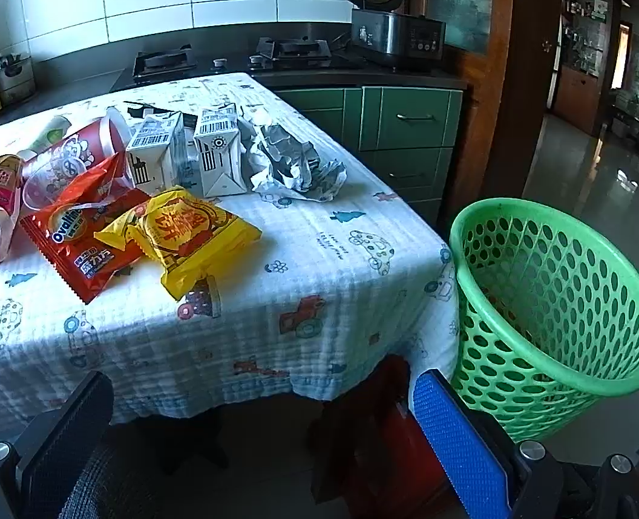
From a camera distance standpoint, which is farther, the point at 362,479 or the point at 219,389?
the point at 362,479

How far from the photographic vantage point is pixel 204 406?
0.295 m

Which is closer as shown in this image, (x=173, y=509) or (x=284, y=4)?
(x=173, y=509)

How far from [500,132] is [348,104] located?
532mm

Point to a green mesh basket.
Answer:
[551,305]

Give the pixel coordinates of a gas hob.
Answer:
(231, 57)

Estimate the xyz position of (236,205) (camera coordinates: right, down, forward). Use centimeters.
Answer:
(-7.4, -4.9, 32.6)

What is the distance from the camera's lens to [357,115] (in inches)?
40.84

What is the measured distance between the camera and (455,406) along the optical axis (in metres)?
0.091

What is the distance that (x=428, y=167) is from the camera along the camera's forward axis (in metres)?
1.248

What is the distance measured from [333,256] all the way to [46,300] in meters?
0.219

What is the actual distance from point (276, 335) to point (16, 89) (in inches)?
49.84

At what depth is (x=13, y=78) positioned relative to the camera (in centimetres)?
79.7

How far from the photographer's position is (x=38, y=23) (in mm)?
864

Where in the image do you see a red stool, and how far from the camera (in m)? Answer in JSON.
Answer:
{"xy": [382, 463], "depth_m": 0.567}

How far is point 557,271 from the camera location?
421 millimetres

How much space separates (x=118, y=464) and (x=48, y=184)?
0.917ft

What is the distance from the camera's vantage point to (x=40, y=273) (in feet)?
0.788

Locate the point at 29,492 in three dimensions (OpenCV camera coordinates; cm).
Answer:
(-5.6, 4.7, 4.6)
